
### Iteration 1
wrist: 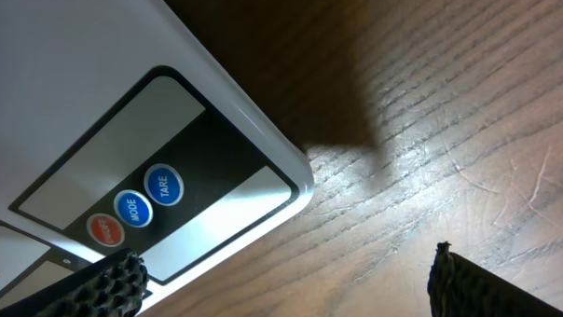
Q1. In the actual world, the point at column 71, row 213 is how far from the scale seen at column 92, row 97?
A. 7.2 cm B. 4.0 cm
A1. B


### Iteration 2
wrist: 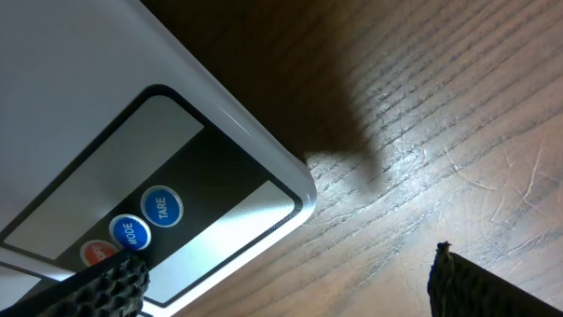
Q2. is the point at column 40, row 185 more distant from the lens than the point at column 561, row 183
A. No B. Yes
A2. A

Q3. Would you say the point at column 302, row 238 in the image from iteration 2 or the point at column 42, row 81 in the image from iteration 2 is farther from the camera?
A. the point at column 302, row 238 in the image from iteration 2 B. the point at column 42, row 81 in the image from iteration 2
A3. A

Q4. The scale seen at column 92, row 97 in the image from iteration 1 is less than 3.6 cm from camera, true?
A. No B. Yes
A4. A

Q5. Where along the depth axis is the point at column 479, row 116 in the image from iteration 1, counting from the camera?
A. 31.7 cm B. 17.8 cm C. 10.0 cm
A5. C

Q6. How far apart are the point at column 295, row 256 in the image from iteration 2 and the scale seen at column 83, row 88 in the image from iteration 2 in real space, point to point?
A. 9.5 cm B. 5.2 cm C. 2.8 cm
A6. A

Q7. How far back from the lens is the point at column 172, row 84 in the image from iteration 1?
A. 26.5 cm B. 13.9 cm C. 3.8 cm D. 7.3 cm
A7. D

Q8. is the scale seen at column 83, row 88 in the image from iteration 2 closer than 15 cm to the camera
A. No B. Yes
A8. B

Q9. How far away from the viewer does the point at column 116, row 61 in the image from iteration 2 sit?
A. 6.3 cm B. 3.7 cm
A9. A

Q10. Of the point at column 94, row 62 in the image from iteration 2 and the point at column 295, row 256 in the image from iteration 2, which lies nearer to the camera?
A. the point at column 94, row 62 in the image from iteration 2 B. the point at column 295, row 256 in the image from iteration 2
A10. A

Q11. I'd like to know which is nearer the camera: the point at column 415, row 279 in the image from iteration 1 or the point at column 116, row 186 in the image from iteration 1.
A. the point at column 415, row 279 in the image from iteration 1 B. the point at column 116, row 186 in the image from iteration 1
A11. B

